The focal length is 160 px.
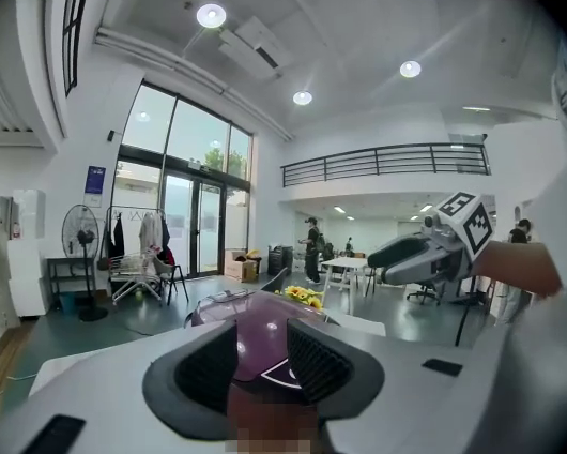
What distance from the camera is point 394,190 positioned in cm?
383.7

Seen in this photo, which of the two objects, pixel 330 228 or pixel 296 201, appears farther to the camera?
pixel 330 228

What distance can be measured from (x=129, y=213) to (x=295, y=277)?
414.2cm

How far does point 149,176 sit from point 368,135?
18.326 ft

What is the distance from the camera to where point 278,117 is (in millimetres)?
4925

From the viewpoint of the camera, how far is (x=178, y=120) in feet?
9.61

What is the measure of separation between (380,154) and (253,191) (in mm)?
3763

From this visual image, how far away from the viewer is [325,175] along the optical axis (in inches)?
188.31

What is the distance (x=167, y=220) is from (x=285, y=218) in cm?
394.6

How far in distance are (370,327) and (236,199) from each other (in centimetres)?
445.5

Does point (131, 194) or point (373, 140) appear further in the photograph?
point (373, 140)

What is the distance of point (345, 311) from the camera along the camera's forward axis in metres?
2.37

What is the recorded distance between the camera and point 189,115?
125.00 inches

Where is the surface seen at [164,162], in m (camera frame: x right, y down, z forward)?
(-2.385, -1.395, 2.687)

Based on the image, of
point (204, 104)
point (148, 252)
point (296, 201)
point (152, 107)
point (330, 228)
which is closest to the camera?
point (148, 252)

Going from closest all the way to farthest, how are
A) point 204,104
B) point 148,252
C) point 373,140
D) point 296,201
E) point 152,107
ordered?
point 148,252 < point 152,107 < point 204,104 < point 373,140 < point 296,201

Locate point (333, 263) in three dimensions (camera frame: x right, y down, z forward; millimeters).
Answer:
(795, 574, 2497)

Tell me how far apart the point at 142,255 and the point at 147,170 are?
1670 millimetres

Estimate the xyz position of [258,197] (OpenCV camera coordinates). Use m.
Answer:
(-0.745, -0.895, 4.801)

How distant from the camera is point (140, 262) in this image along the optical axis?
204.5cm

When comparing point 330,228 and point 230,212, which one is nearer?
point 230,212

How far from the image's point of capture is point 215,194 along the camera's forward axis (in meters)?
3.88

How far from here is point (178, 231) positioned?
120.10 inches
